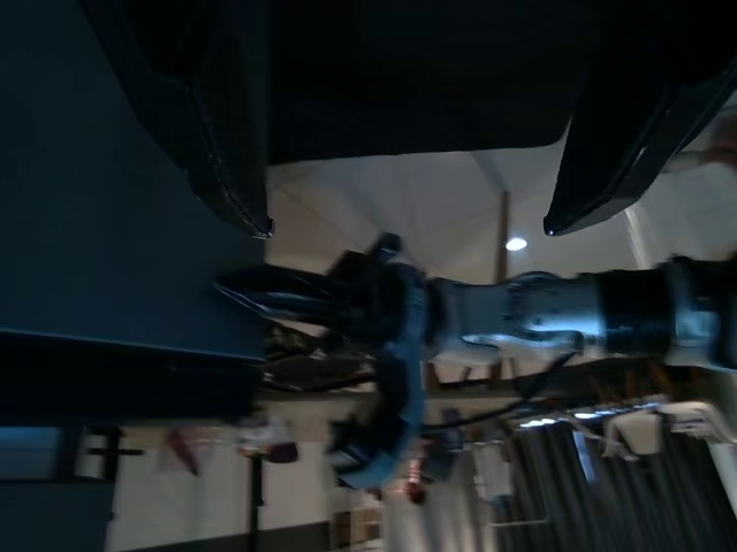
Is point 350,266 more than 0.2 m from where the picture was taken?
Yes
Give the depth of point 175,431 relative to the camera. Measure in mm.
Approx. 1063 mm
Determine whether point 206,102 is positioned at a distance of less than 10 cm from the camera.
Yes
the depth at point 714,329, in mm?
Approx. 276 mm
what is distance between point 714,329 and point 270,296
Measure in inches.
Approx. 10.8 in
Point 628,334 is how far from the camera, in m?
Approx. 0.299 m
